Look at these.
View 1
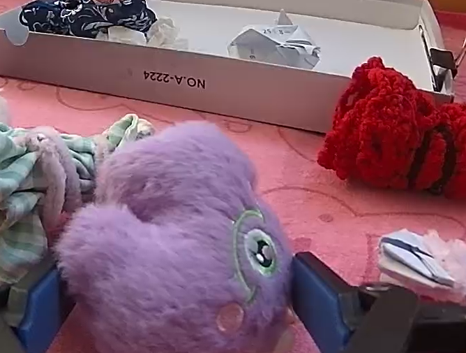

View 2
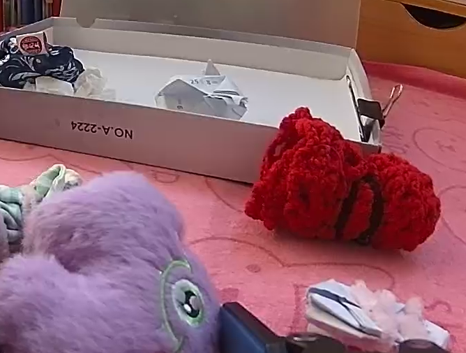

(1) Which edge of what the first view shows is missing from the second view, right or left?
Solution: left
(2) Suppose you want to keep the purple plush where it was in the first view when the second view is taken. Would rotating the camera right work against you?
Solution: yes
